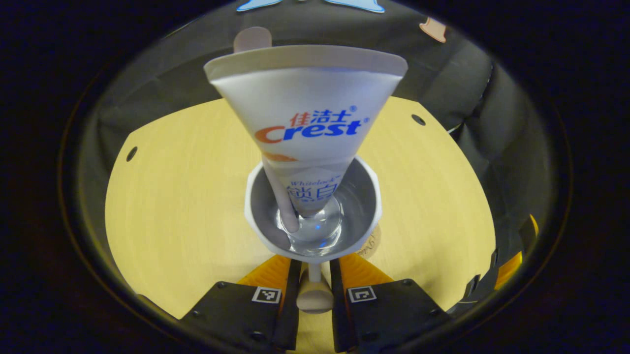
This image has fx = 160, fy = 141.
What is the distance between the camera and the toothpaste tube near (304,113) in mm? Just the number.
38

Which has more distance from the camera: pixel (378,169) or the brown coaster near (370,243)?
pixel (378,169)

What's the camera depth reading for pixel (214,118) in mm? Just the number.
291

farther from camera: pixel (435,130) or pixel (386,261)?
pixel (435,130)

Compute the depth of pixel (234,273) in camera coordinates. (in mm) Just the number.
167

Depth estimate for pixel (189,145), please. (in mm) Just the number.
249

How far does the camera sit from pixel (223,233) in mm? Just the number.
193

